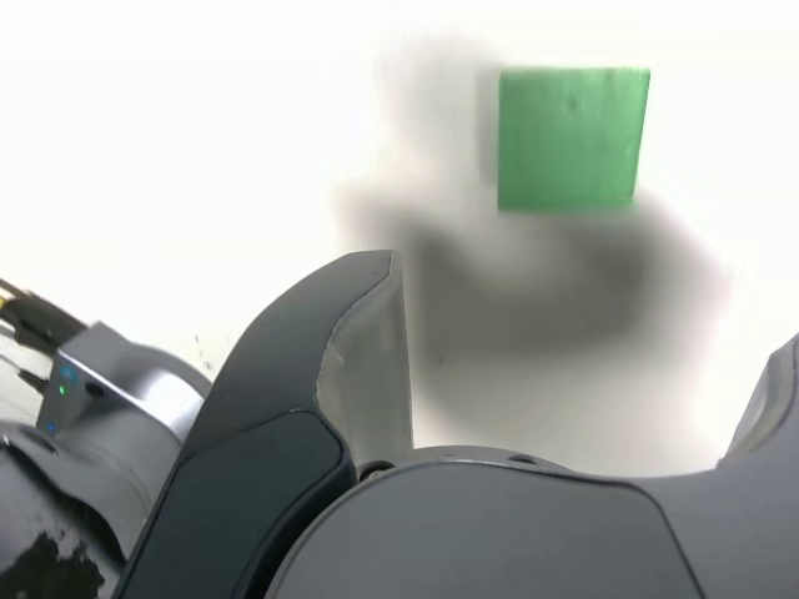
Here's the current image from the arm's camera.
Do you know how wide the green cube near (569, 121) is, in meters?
I'd say 0.049m.
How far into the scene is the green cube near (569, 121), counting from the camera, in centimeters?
17.2cm or so.
